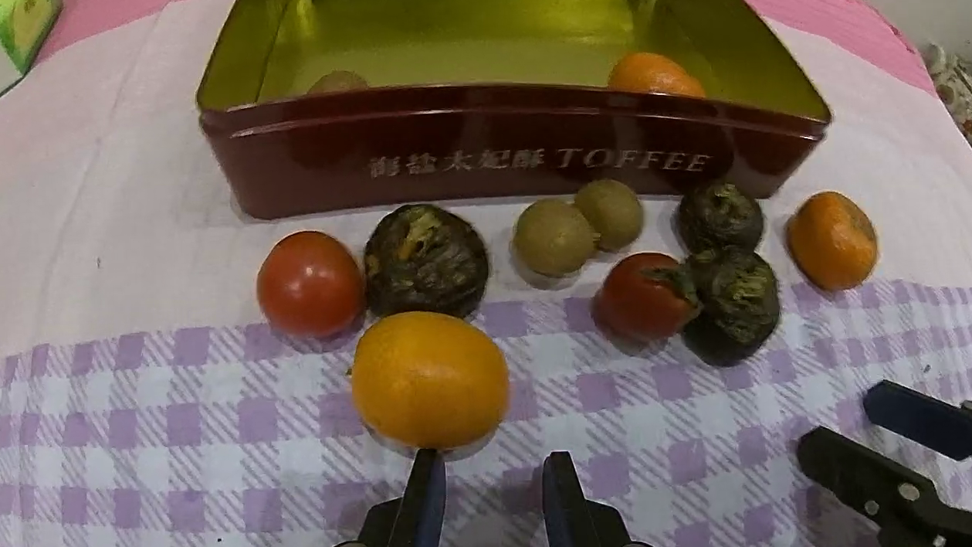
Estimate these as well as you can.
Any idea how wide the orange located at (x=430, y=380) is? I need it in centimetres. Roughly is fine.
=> around 4cm
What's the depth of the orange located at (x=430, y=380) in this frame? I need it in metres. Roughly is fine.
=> around 0.11m
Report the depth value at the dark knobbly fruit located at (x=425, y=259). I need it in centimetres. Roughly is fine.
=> around 13cm
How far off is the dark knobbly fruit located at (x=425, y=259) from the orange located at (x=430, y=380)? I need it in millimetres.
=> around 38mm
